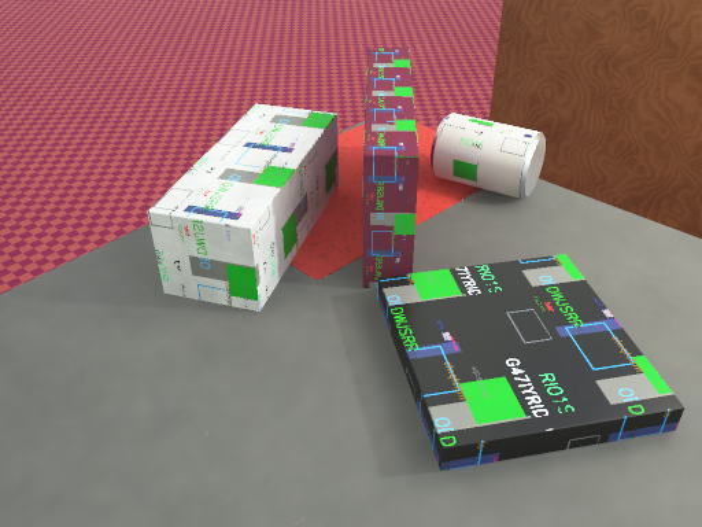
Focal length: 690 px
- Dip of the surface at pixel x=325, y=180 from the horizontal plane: 90 deg
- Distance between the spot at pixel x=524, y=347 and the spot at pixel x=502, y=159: 26.0 cm
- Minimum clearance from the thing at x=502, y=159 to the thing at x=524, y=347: 11.8 cm
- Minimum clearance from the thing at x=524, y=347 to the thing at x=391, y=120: 0.7 cm
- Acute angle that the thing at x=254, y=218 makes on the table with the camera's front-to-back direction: 17 deg
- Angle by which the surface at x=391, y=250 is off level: 90 deg
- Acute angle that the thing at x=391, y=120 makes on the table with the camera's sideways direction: 88 deg
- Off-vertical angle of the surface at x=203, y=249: 0 deg
